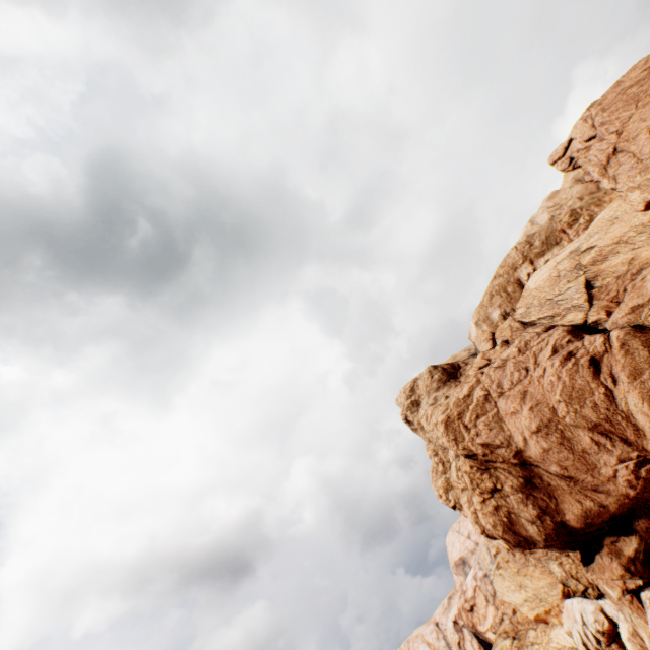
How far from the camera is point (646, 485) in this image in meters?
18.7

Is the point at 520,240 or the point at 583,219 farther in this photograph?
the point at 520,240

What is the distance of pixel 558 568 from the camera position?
2222 inches

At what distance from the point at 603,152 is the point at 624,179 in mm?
3318

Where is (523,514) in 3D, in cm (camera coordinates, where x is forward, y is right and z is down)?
(2342, 1431, 1365)

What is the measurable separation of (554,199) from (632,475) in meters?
30.1

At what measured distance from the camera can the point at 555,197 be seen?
36688 millimetres

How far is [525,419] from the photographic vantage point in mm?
22547

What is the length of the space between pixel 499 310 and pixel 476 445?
651 inches

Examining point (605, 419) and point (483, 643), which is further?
point (483, 643)

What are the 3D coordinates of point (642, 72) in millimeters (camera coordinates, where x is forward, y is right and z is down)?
(24438, 23865, -18977)

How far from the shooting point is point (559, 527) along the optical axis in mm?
22266

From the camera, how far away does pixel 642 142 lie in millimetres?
23500

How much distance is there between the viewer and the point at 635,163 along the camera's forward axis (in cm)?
2441

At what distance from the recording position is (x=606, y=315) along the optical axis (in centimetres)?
2183

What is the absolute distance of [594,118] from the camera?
28.2 metres

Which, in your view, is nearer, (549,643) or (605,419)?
(605,419)

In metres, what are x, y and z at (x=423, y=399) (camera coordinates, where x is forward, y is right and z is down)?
(39.97, 12.05, 9.18)

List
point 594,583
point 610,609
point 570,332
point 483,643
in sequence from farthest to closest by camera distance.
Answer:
point 483,643, point 594,583, point 610,609, point 570,332

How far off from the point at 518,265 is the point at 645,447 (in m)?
21.1

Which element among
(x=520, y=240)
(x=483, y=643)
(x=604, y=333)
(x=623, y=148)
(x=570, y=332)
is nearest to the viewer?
(x=604, y=333)

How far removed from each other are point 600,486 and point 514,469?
15.9 feet

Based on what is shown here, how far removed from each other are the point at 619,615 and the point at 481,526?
134 feet
